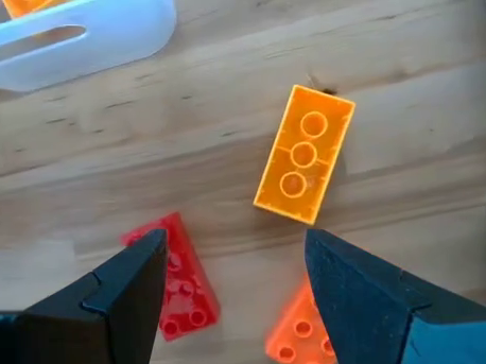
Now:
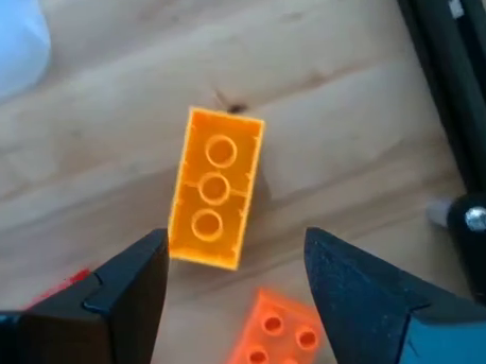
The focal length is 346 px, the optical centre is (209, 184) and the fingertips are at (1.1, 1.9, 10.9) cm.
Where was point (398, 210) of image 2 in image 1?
[462, 200]
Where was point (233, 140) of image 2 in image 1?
[326, 116]
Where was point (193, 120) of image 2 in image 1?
[294, 95]
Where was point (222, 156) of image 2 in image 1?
[314, 129]
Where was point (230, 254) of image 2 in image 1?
[310, 211]
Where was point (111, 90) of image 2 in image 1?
[219, 64]
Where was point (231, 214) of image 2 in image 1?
[315, 179]
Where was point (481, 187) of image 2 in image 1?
out of view
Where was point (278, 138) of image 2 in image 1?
[360, 122]
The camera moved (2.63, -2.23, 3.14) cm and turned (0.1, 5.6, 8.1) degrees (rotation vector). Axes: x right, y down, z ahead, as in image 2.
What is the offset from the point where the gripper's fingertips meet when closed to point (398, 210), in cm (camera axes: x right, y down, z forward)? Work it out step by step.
In image 1: (462, 200)
Lens distortion: small
With the camera's turn undone = (462, 200) rotated by (-0.1, -5.6, -8.1) degrees = (413, 168)
Disparity in y = 168 - 210 = -42 px
Pixels from centre = 168 - 184 = -16 px
Depth = (focal length * move down - pixels from centre * move ahead) / disparity = (346 * (-2.23) - (-16) * 3.14) / (-42) = (-771.58 - (-50.24)) / (-42) = -721.34 / (-42) = 17.2 cm
Right of the camera = (x - centre x) * depth / focal length = (398 - 209) * 17.2 / 346 = 9.4 cm
Down from the camera = (y - centre y) * depth / focal length = (210 - 184) * 17.2 / 346 = 1.3 cm
Offset = (right, down, depth) - fingertips = (9.4, 1.3, 17.2) - (1.1, 1.9, 10.9) = (8.3, -0.6, 6.3) cm
Between the fingers? no
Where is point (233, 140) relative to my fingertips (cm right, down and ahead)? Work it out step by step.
In image 1: (326, 116)
Lens distortion: small
With the camera's turn undone = (326, 116) rotated by (-0.1, -5.6, -8.1) degrees = (279, 105)
Disparity in x = 279 - 233 = 46 px
Pixels from centre = 279 - 209 = 70 px
Depth = (focal length * move right - pixels from centre * move ahead) / disparity = (346 * 2.63 - 70 * 3.14) / 46 = (909.98 - 219.8) / 46 = 690.18 / 46 = 15.0 cm
Right of the camera = (x - centre x) * depth / focal length = (233 - 209) * 15.0 / 346 = 1.0 cm
Down from the camera = (y - centre y) * depth / focal length = (140 - 184) * 15.0 / 346 = -1.9 cm
Offset = (right, down, depth) - fingertips = (1.0, -1.9, 15.0) - (1.1, 1.9, 10.9) = (-0.1, -3.8, 4.1) cm
Between the fingers? no
